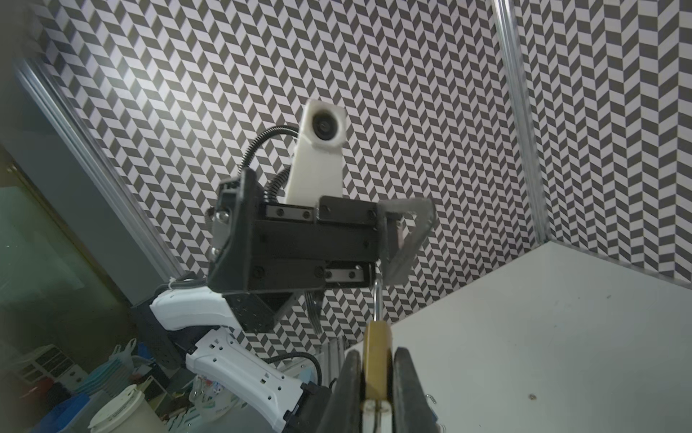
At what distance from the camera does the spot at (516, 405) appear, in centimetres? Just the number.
40.3

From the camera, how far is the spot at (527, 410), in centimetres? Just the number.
39.1

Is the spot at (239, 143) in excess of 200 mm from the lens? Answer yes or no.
yes

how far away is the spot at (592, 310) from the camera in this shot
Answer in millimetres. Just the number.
496

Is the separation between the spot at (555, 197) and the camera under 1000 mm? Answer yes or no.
yes

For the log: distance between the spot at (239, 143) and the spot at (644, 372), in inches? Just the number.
34.0

